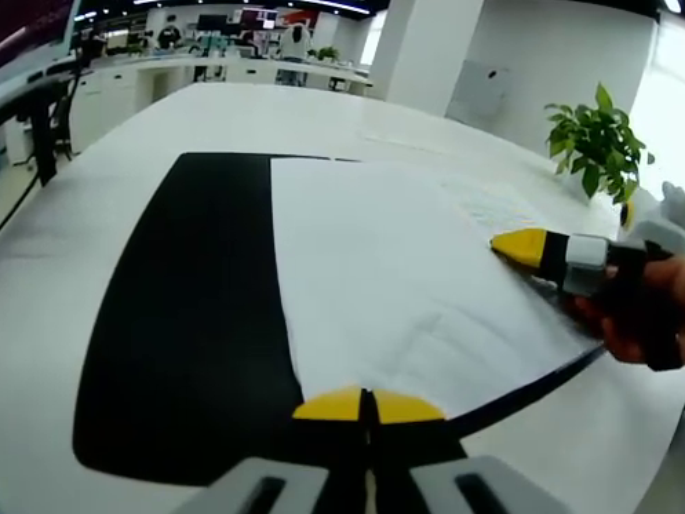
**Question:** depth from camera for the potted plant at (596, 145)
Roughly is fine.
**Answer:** 0.55 m

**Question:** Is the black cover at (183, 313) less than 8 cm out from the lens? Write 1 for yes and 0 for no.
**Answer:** 0

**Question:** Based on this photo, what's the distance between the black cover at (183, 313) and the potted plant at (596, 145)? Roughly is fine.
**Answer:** 0.98 m

